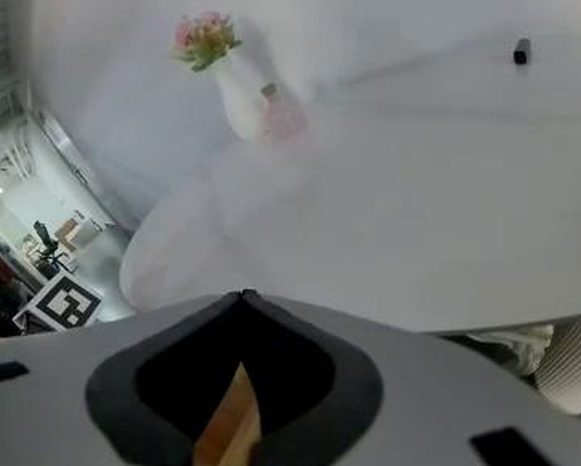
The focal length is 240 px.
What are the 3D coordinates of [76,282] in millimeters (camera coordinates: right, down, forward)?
(-224, 66, 206)

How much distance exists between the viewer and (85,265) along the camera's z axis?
8.610 ft

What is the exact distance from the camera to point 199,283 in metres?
0.263

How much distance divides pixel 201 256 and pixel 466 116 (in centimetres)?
36.9

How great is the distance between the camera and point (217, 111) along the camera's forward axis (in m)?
0.747

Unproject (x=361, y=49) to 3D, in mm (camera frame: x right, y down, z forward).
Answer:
(181, -401, 450)

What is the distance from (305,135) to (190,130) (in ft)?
2.208

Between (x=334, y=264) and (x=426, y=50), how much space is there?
51.4cm

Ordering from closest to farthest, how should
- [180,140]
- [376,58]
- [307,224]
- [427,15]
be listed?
[307,224] → [427,15] → [376,58] → [180,140]

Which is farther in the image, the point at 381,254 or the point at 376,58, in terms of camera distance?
the point at 376,58

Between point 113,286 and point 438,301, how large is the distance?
8.550 feet

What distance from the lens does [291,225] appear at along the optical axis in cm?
26.7

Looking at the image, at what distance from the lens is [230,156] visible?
528mm

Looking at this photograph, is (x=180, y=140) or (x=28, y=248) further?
(x=28, y=248)

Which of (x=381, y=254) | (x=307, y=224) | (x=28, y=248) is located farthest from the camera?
(x=28, y=248)

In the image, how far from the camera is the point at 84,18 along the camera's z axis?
1.822 ft

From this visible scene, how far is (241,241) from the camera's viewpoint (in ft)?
0.935

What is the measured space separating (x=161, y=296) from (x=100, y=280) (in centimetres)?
271.6

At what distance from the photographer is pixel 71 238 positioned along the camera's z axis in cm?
310.4

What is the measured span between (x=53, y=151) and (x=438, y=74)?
11.482ft

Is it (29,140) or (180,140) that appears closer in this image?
(180,140)

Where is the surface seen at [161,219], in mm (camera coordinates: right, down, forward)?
(-259, -19, 451)

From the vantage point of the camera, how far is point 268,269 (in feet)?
0.773
